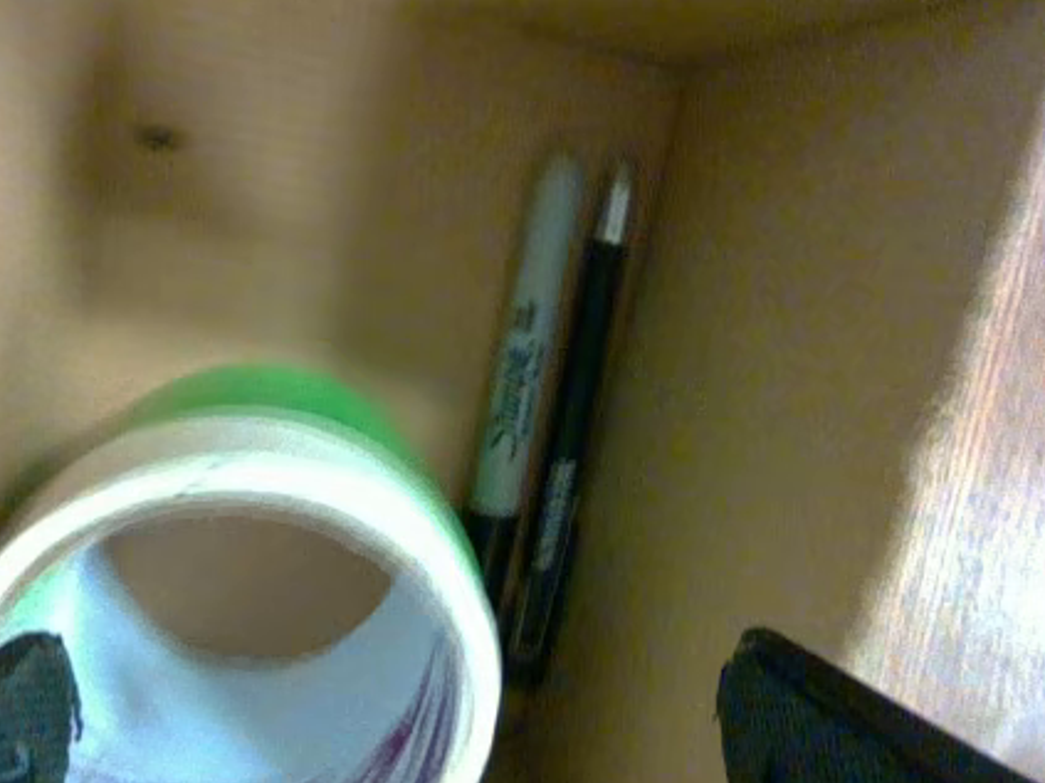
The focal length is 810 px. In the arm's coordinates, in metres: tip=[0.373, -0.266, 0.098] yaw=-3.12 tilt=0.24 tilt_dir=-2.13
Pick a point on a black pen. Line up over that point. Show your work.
Black pen: pixel (549, 537)
Spot straight below the gripper: (378, 547)
Error right in the image ≈ 0.051 m
Error up in the image ≈ -0.033 m
Image right, in the arm's axes = (cos(yaw), sin(yaw)) = (cos(-3.12), sin(-3.12)) = (-1.000, -0.022)
Image up, in the arm's axes = (-sin(yaw), cos(yaw)) = (0.022, -1.000)
Move = error right · image right + error up · image up = 0.051 · (-1.000, -0.022) + (-0.033) · (0.022, -1.000) = (-0.052, 0.032) m
Target = tip + move = (0.373, -0.266) + (-0.052, 0.032) = (0.321, -0.234) m
Length of the move = √((-0.052)² + 0.032²) = 0.061 m
Already lined up (within 0.02 m)? 0.061 ≥ 0.02, so no
